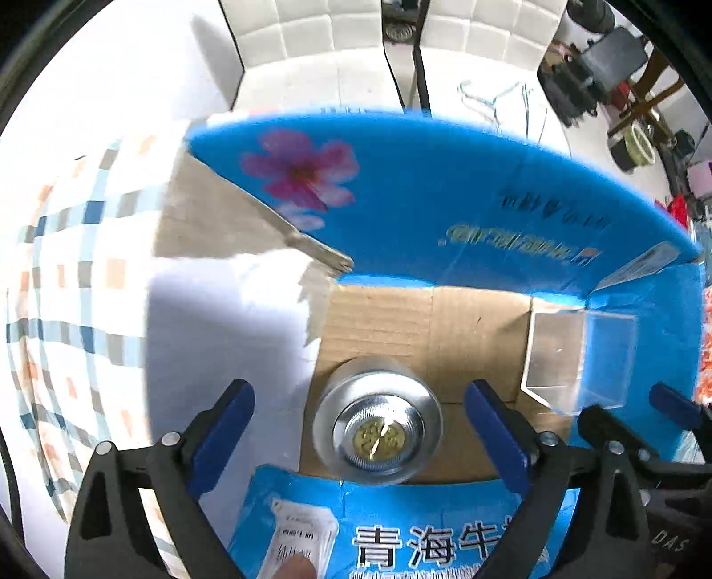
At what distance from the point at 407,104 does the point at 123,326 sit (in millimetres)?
702

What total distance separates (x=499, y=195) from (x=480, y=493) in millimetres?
209

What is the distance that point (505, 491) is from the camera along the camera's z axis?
0.525 feet

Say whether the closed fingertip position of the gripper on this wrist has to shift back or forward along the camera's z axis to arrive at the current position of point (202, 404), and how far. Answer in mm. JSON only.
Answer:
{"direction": "back", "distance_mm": 24}

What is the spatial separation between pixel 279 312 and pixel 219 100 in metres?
0.953

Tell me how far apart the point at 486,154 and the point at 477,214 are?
36mm

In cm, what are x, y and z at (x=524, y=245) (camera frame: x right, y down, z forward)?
(9.0, -3.2, 12.6)

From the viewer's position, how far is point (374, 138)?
7.9 centimetres

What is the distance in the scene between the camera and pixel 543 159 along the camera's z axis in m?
0.073

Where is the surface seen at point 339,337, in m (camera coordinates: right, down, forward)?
(-0.012, 0.022, 0.178)

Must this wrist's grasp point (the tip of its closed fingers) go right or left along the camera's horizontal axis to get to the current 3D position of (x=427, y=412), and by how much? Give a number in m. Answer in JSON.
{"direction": "right", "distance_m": 0.034}

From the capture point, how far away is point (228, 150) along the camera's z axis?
0.083m

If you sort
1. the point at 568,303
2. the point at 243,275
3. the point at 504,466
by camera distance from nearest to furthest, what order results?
the point at 504,466 → the point at 243,275 → the point at 568,303

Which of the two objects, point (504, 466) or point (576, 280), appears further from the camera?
point (576, 280)

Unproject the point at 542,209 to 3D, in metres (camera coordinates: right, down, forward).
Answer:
(0.083, -0.043, 0.098)

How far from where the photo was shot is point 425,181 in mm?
97

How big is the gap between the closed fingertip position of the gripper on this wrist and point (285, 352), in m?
0.054

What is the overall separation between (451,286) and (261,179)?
0.137 metres

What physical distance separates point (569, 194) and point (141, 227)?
0.309 metres

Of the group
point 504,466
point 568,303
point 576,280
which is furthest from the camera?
point 568,303

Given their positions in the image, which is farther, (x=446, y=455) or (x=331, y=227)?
(x=446, y=455)

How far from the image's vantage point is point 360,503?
0.160 meters

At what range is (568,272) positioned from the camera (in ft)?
0.465

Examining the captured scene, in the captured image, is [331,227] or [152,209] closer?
[331,227]

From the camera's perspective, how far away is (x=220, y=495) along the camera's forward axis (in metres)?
0.114

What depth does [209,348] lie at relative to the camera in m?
0.111

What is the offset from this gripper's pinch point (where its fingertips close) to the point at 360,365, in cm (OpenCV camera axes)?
(0.2, -0.2, 1.6)
